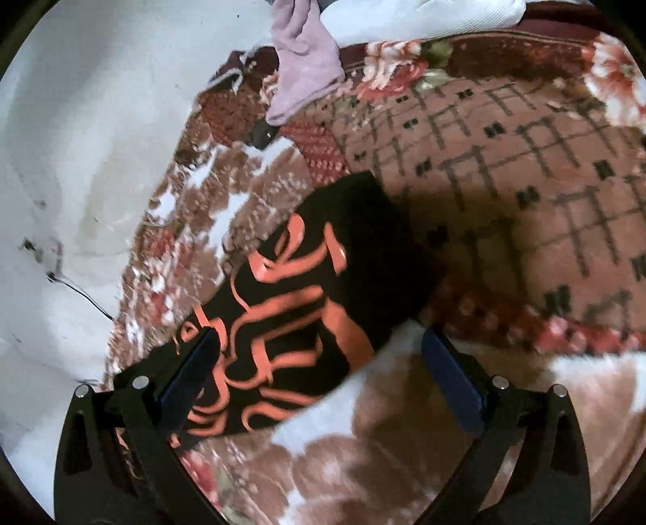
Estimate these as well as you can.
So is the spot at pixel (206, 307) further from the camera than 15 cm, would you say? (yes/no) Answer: Yes
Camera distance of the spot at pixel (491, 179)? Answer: 10.4 cm
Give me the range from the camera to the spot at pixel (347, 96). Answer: 26.3 cm
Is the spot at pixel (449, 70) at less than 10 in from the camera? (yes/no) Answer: Yes
